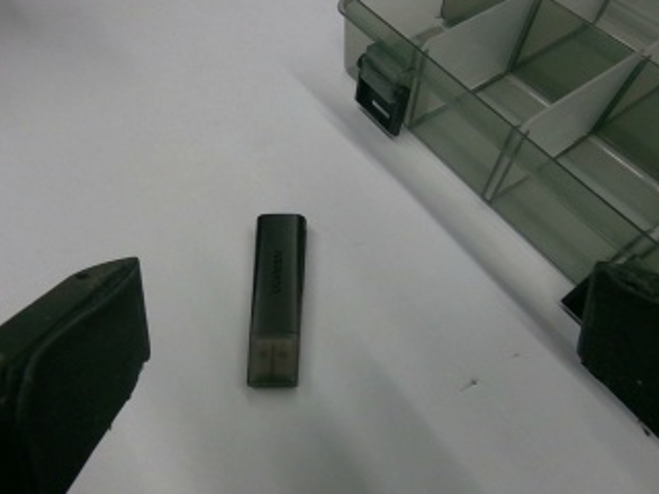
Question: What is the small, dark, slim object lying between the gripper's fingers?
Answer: It looks like a USB stick with a see-through cap on one end.

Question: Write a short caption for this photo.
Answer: A robot gripper hovers over a white surface with a small dark stick-shaped item and a divided container.

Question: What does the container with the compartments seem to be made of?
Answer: Clear, smoky-tinted plastic

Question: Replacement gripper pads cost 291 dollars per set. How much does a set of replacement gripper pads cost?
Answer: 291 dollars

Question: What is the distance between the camera and point (x=258, y=252) (centimeters)? Use a full sentence.
Answer: Point (x=258, y=252) is at a depth of 15.9 centimetres.

Question: For this image, is point (x=402, y=206) less than 30 centimetres away from the camera? Write 1 for yes and 0 for no.
Answer: 1

Question: How far away from the viewer does the small black stick near (x=276, y=299) sit (centimeters)? Use a full sentence.
Answer: Along the camera's viewing axis, the small black stick near (x=276, y=299) is 15.0 centimetres out.

